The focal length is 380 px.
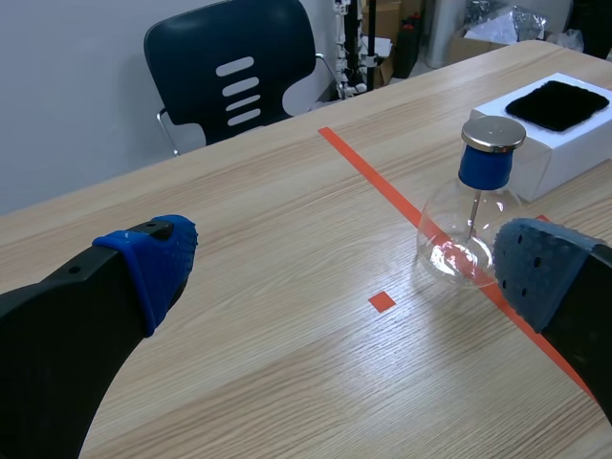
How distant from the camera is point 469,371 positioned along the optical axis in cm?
31.6

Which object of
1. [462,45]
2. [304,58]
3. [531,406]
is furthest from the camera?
[462,45]

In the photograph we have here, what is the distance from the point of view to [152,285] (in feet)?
0.313

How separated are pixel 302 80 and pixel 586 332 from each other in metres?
1.978

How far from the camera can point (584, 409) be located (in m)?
0.288

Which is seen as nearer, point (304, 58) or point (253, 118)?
point (304, 58)

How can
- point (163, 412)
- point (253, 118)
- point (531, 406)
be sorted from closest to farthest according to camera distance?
1. point (531, 406)
2. point (163, 412)
3. point (253, 118)

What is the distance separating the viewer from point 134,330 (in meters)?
0.092

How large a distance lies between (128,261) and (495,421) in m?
0.306

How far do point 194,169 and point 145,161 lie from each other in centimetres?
56.7

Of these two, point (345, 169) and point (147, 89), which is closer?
point (345, 169)

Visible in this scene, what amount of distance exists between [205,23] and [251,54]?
0.134m

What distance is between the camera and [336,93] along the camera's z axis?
204.4cm

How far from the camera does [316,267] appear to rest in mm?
411

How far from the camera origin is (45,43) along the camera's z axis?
0.794 meters

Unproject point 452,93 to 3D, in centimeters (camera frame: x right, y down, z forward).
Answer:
(25.0, -24.9, 65.0)

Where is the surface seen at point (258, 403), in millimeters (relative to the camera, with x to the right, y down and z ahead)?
(-43, 141, 315)

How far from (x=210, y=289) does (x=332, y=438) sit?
0.195 m

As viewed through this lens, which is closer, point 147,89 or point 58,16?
point 58,16

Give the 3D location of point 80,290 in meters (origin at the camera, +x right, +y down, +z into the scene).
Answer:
(-0.045, 0.011, 0.073)

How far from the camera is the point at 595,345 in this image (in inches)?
3.13

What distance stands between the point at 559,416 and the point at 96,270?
0.342m

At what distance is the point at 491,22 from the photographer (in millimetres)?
2070
